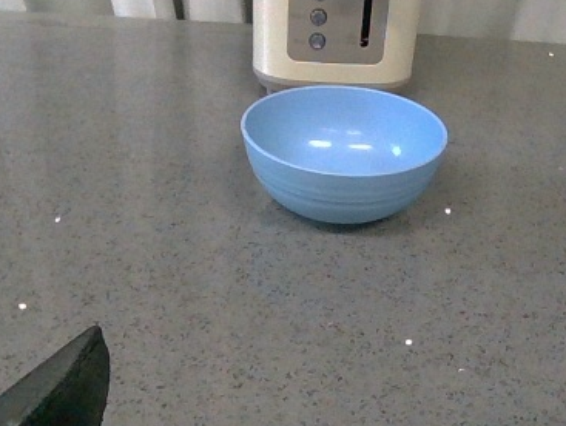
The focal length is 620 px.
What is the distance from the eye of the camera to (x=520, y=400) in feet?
0.93

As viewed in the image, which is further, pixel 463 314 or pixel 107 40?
pixel 107 40

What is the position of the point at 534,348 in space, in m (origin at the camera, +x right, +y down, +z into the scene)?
(0.131, 0.071, 0.316)

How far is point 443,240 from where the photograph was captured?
39.9 centimetres

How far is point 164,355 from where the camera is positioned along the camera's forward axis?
0.31m

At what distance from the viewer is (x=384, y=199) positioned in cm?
38.0

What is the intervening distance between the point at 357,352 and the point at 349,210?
0.10m

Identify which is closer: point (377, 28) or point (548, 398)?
point (548, 398)

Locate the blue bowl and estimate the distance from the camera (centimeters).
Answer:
(344, 155), 47.4 centimeters

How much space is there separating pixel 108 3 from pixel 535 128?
1.816 feet

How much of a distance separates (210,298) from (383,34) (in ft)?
1.03

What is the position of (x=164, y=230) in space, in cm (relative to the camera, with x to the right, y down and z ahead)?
(-7.6, 1.2, 40.1)

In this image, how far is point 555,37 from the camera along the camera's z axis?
2.475 feet

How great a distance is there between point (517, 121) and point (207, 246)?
0.33m

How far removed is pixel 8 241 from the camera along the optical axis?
389mm

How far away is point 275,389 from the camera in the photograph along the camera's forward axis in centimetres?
28.8

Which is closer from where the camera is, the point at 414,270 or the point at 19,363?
the point at 19,363

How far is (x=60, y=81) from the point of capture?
24.27 inches
